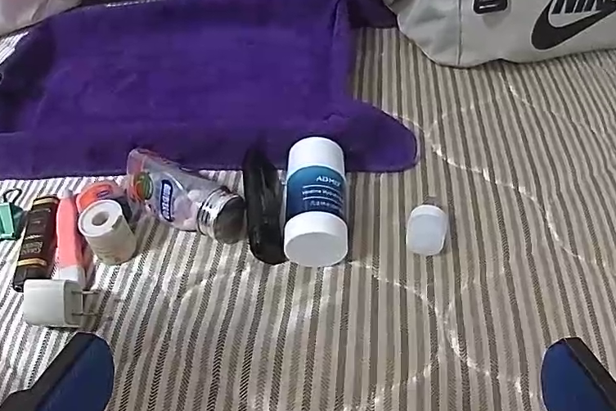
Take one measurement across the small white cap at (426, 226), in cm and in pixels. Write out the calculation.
Physical span ≈ 2.9 cm
Endpoints: (423, 254), (430, 205)
Span in pixels = sqrt((430 - 423)^2 + (254 - 205)^2) = 49 px
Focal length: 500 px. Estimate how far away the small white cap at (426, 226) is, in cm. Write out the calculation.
Depth = focal length * physical span / span in pixels = 500 * 2.9 / 49 = 29.6 cm
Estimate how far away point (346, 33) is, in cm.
40.4
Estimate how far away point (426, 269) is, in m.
0.29
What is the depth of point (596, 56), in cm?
44.6
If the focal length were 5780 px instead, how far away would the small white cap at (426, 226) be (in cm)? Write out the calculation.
Depth = focal length * physical span / span in pixels = 5780 * 2.9 / 49 = 342.1 cm
